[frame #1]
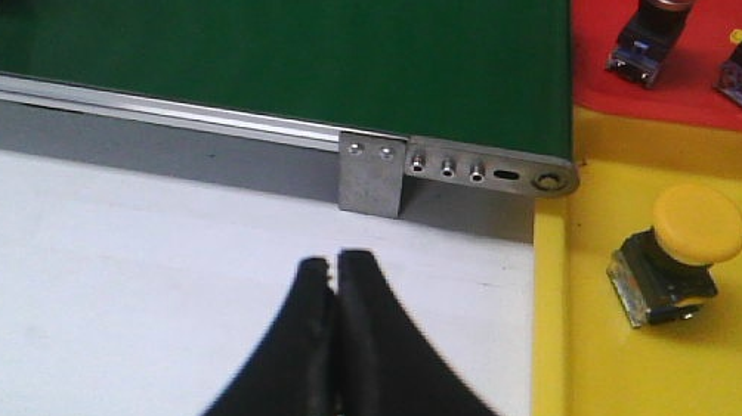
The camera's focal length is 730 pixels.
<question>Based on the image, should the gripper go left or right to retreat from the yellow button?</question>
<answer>left</answer>
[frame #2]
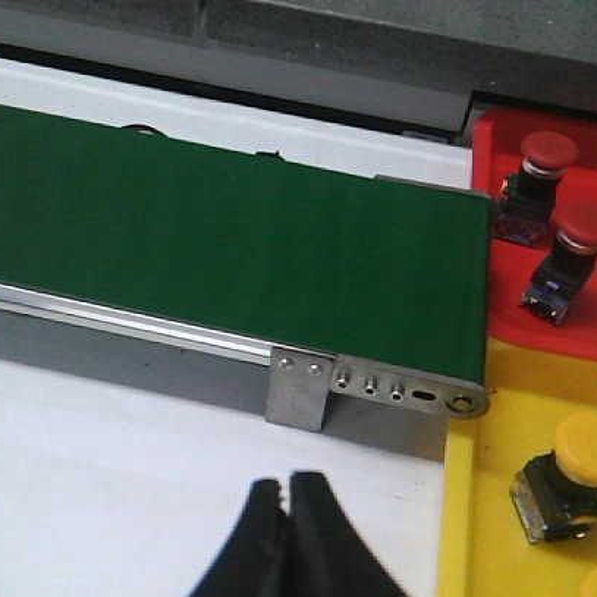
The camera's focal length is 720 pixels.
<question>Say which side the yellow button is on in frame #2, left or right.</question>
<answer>right</answer>
